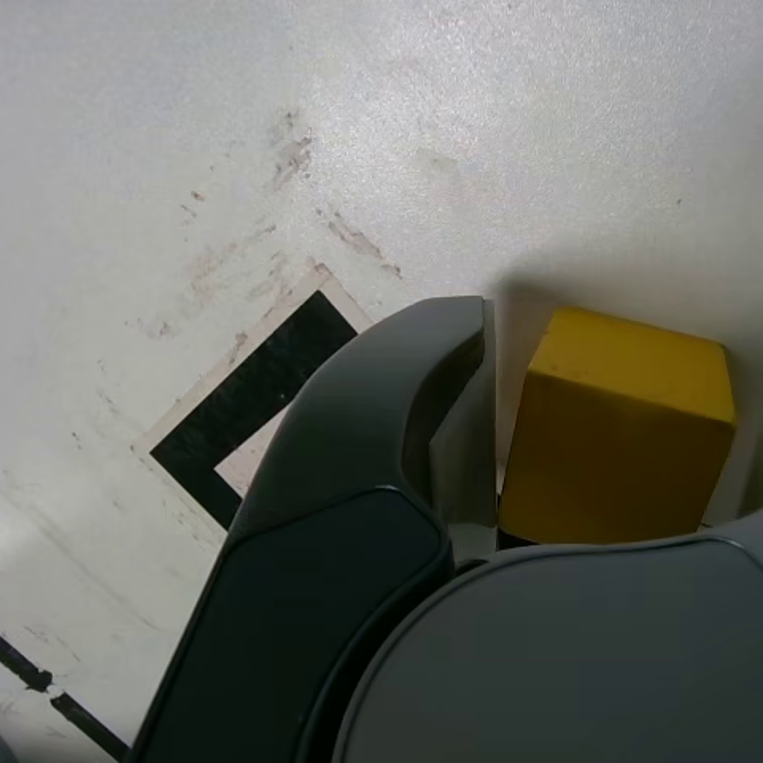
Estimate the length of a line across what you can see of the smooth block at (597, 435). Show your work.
Physical size ≈ 3.8 cm
Opposite edges: (517, 416), (724, 466)
Size in pixels = √((724 − 517)² + (466 − 416)²) = 213 px
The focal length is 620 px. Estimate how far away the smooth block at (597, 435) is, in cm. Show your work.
Distance from the camera = focal length × physical size ÷ size in pixels = 620 × 3.8 ÷ 213 = 11.1 cm
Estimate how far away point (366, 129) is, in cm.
14.4
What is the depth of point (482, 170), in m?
0.14
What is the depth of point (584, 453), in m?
0.12
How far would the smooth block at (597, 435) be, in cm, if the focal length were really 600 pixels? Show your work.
Distance from the camera = focal length × physical size ÷ size in pixels = 600 × 3.8 ÷ 213 = 10.7 cm
